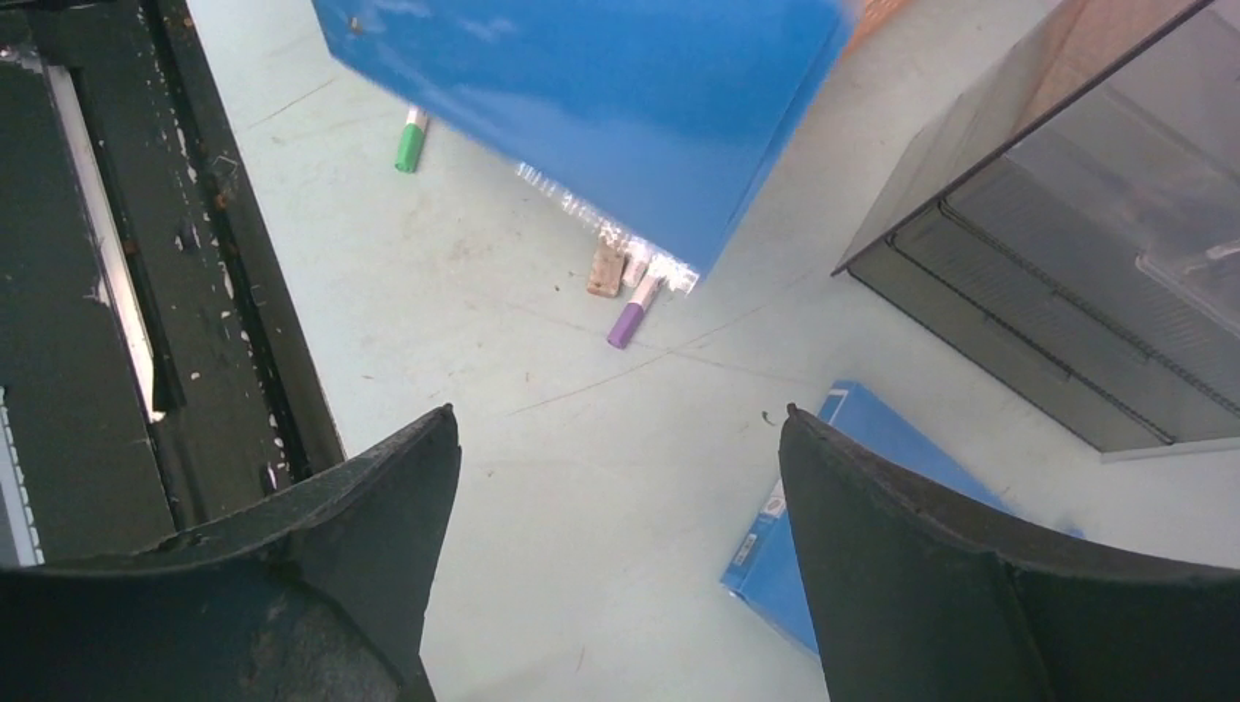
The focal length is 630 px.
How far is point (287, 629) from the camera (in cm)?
7.2
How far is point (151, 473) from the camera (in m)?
0.34
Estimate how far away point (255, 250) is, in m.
0.39
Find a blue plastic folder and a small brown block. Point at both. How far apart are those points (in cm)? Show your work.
Blue plastic folder: at (644, 95), depth ≈ 25.9 cm
Small brown block: at (609, 259), depth ≈ 41.8 cm
Difference in the image plane ≈ 4.8 cm
Depth difference = 41.8 − 25.9 = 15.9 cm
Distance = √(difference in the image plane² + depth difference²) = √(4.8² + 15.9²) = 16.6 cm
